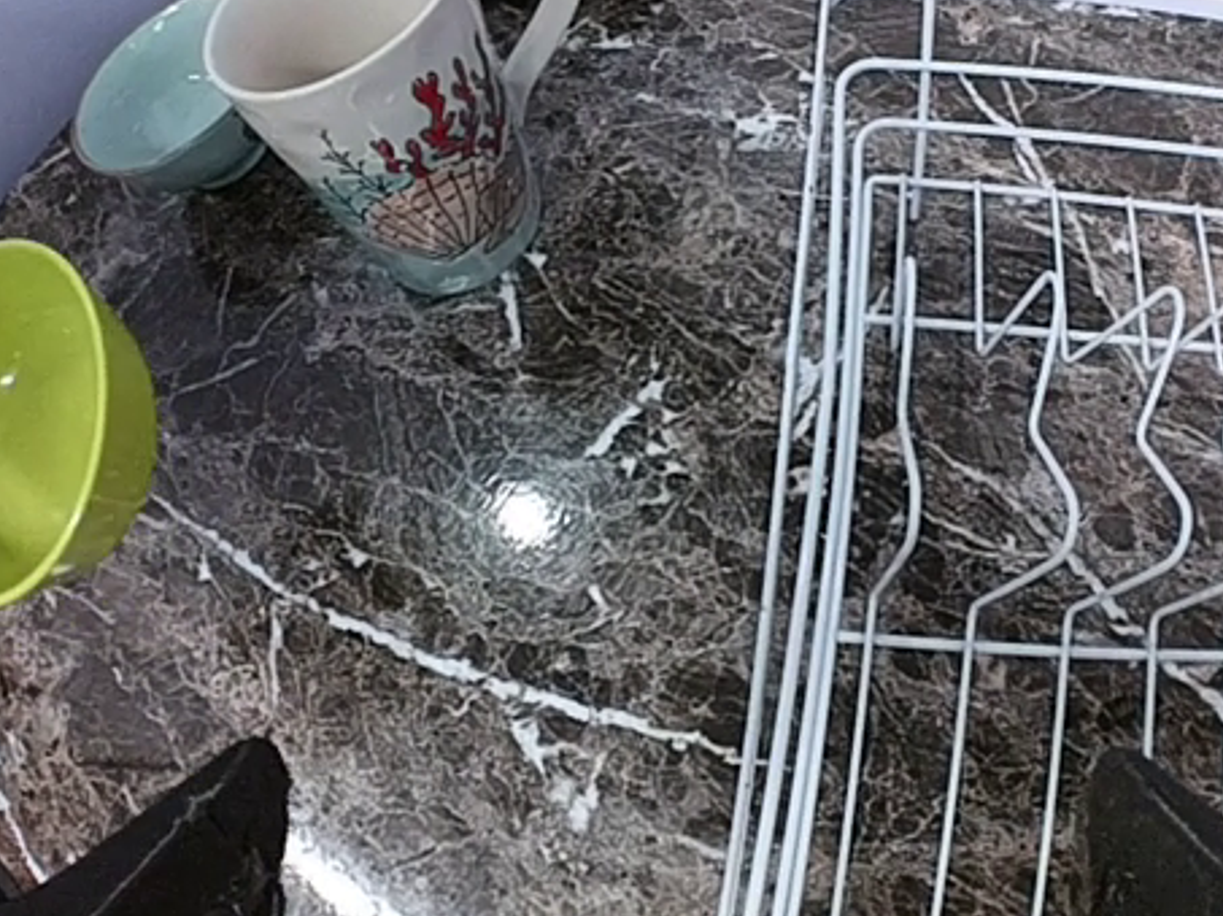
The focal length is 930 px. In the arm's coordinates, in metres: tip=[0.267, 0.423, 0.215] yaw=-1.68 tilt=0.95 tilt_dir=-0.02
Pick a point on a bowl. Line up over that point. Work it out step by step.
Bowl: at (157, 125)
Spot straight below the gripper: (762, 806)
Error right in the picture ≈ -0.289 m
Error up in the picture ≈ 0.292 m
Picture right, in the arm's axes = (cos(yaw), sin(yaw)) = (cos(-1.68), sin(-1.68)) = (-0.109, -0.994)
Picture up, in the arm's axes = (-sin(yaw), cos(yaw)) = (0.994, -0.109)
Move = error right × picture right + error up × picture up = -0.289 × (-0.109, -0.994) + 0.292 × (0.994, -0.109) = (0.322, 0.255) m
New position = tip + move = (0.267, 0.423) + (0.322, 0.255) = (0.589, 0.678) m
Length of the move = √(0.322² + 0.255²) = 0.411 m
Lined up already (within 0.02 m)? 0.411 ≥ 0.02, so no
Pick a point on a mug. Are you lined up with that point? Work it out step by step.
Mug: at (427, 171)
Spot straight below the gripper: (762, 806)
Error right in the picture ≈ -0.102 m
Error up in the picture ≈ 0.195 m
Picture right, in the arm's axes = (cos(yaw), sin(yaw)) = (cos(-1.68), sin(-1.68)) = (-0.109, -0.994)
Picture up, in the arm's axes = (-sin(yaw), cos(yaw)) = (0.994, -0.109)
Move = error right × picture right + error up × picture up = -0.102 × (-0.109, -0.994) + 0.195 × (0.994, -0.109) = (0.205, 0.080) m
New position = tip + move = (0.267, 0.423) + (0.205, 0.080) = (0.472, 0.503) m
Length of the move = √(0.205² + 0.080²) = 0.220 m
Lined up (within 0.02 m)? 0.220 ≥ 0.02, so no
